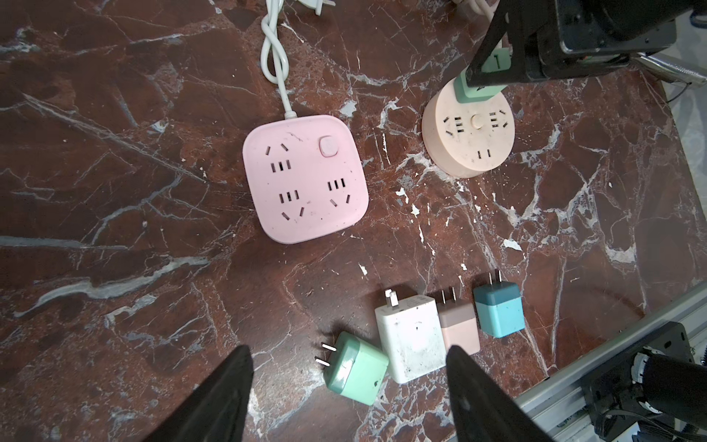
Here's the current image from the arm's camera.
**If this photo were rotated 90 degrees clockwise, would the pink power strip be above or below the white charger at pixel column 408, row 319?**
above

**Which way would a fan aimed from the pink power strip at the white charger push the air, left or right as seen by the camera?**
right

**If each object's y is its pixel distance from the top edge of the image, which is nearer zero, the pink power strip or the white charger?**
the pink power strip

